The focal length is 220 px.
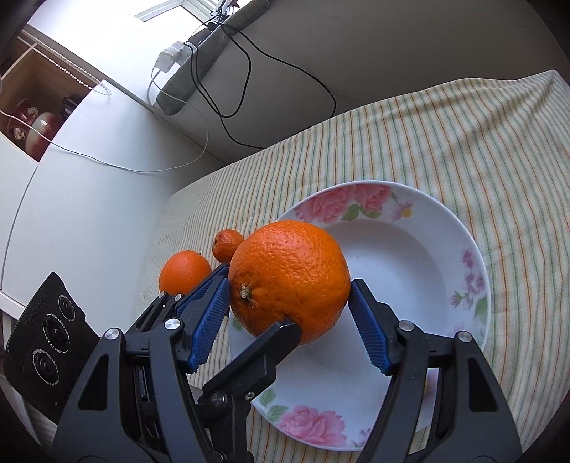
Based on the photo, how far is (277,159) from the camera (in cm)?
27.7

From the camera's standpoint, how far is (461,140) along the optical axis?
0.128 metres

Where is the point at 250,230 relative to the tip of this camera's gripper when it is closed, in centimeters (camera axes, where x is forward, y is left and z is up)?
(11.9, 4.2, 3.0)

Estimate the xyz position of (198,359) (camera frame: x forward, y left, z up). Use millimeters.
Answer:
(65, 32, -49)

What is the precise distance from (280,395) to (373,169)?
193 mm

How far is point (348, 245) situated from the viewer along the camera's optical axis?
0.503ft

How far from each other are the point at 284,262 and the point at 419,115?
0.188 m

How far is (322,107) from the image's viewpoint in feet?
1.430

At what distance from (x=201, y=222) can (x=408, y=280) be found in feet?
1.005

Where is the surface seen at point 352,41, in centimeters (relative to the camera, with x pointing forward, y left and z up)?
(27.9, -11.9, 33.1)

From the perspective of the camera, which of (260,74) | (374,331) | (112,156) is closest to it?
(374,331)

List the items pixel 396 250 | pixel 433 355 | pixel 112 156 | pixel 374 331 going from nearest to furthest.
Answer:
pixel 433 355, pixel 374 331, pixel 396 250, pixel 112 156

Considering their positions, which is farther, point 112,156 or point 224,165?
point 224,165

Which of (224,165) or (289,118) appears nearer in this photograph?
(289,118)

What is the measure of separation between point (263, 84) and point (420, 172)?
0.394 metres

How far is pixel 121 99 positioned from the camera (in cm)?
41.4

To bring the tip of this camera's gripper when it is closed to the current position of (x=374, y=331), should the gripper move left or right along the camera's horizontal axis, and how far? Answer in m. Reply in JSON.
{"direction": "right", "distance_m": 0.034}

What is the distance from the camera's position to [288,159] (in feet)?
0.860

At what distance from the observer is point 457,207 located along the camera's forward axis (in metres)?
0.119

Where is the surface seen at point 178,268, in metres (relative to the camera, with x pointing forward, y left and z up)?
(0.213, 0.116, -0.047)

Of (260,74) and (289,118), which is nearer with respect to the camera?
(260,74)

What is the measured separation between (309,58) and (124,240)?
57.6cm

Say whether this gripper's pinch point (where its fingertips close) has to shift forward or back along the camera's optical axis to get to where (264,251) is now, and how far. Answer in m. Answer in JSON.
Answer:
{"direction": "back", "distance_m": 0.025}

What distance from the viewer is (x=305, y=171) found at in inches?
9.13

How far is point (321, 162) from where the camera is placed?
0.730 ft

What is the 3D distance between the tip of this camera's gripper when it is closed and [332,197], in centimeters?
7.2

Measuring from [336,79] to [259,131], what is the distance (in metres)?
0.243
